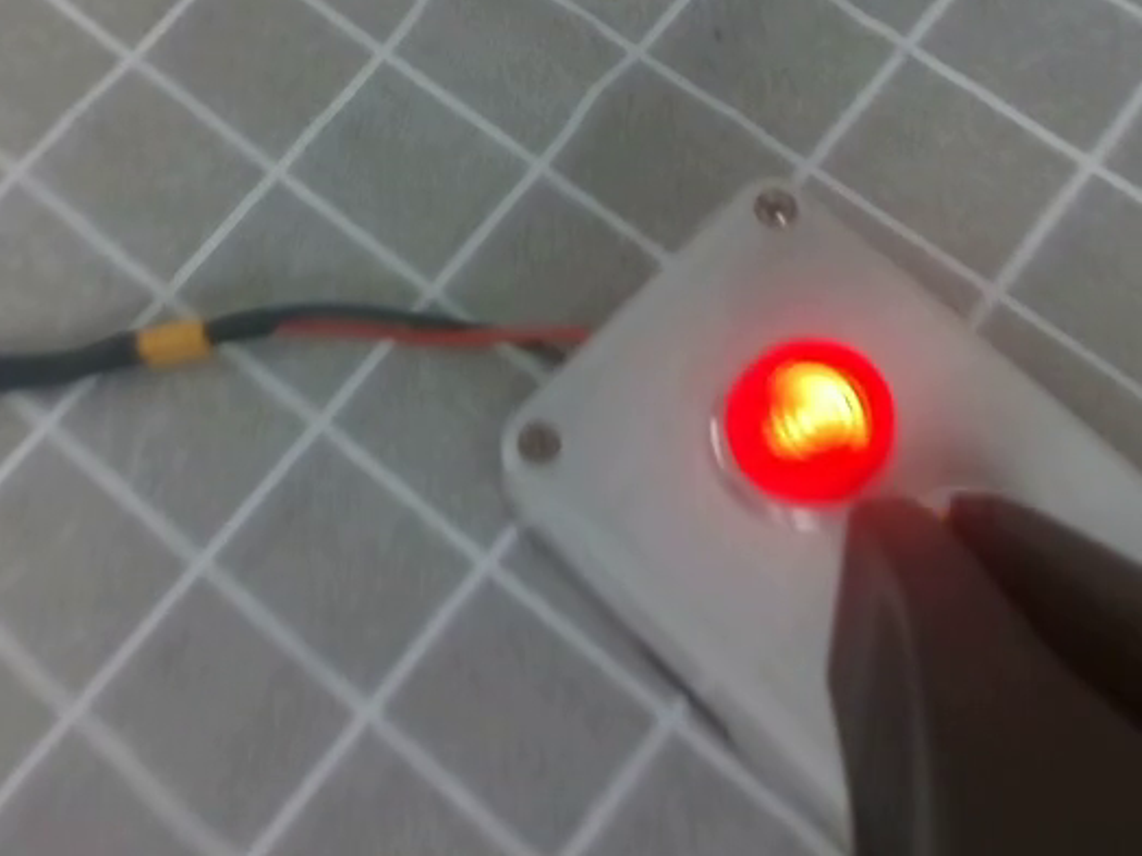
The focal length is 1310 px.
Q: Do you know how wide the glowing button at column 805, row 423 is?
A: Looks like 2.8 cm.
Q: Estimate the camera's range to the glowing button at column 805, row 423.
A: About 20.9 cm from the camera.
